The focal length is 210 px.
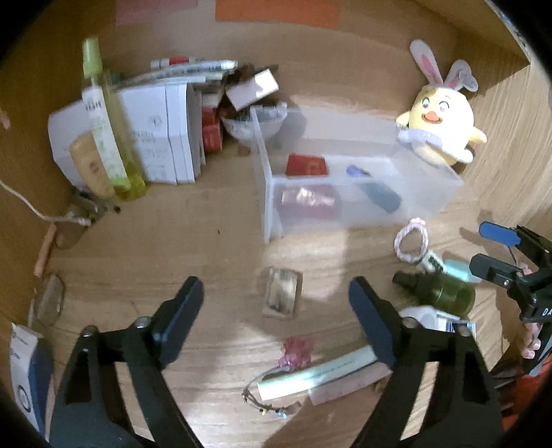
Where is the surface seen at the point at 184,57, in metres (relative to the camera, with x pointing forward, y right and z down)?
(0.244, -0.151, -0.272)

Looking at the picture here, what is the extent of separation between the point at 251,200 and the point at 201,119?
134 millimetres

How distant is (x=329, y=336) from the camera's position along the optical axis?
0.497ft

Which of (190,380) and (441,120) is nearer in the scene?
(190,380)

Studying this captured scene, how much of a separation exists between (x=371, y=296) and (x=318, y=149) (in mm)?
273

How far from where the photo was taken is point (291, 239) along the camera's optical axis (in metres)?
0.21

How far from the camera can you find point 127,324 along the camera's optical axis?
0.456 ft

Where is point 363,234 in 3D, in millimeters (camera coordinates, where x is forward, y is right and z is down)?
(224, 99, 13)

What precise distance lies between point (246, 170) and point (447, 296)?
0.28 meters

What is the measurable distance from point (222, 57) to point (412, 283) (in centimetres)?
40.8

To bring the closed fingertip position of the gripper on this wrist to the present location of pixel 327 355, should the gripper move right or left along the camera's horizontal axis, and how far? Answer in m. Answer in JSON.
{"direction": "right", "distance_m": 0.041}

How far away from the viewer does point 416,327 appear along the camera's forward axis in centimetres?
6.2

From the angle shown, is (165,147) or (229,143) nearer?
(165,147)

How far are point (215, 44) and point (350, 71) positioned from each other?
0.817ft

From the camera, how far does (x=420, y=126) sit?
318mm

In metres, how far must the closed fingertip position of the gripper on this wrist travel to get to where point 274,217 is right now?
0.07

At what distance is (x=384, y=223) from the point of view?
233 millimetres

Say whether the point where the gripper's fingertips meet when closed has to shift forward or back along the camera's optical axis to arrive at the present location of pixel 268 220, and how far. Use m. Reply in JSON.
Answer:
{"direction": "forward", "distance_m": 0.050}

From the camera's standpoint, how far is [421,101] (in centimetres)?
30.7

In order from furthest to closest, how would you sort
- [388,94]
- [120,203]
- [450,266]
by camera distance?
1. [388,94]
2. [120,203]
3. [450,266]

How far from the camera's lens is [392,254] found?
0.681ft

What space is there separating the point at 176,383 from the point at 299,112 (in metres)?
0.33

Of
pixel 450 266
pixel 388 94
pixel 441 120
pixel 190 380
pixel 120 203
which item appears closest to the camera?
pixel 190 380

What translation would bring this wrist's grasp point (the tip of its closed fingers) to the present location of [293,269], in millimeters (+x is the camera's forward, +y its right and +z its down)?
(61, 16, 8)

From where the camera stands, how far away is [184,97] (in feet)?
0.58

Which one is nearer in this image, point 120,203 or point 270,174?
point 270,174

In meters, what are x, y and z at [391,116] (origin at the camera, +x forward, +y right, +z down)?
(0.393, 0.267, -0.247)
